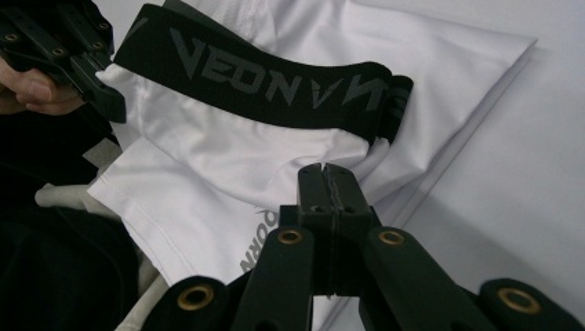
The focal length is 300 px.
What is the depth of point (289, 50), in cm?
20.0
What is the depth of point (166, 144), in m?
0.17
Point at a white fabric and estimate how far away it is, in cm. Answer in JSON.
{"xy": [197, 229], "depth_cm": 18.0}
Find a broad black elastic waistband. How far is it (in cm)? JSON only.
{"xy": [184, 51], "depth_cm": 15.3}
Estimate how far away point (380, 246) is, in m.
0.07
